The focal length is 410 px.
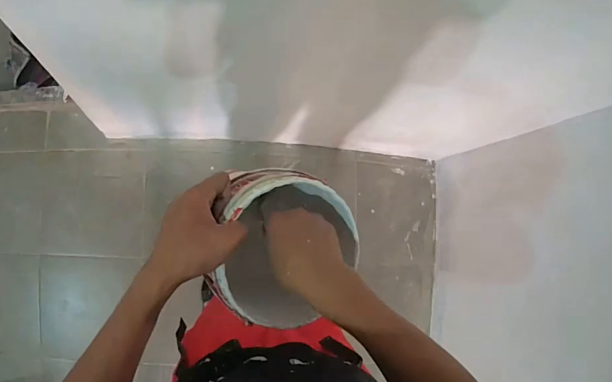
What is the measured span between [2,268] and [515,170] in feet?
5.953

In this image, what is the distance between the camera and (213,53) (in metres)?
0.759

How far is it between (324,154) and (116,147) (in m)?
0.756

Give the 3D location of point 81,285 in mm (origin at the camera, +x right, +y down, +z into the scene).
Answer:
(-774, 318, 1231)

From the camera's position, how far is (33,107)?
1221 millimetres

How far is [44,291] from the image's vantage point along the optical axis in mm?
1192

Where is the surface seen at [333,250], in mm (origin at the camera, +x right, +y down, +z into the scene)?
(29, 61, 424)

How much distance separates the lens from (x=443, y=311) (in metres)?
1.461

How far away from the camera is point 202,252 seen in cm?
38.2

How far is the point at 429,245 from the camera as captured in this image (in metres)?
1.613

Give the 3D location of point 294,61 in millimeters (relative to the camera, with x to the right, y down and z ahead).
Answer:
(-13, -261, 798)

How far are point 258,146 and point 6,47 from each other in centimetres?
109.1

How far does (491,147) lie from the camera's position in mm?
1314

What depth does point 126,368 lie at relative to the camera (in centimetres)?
34.7

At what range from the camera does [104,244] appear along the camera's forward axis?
4.207 ft
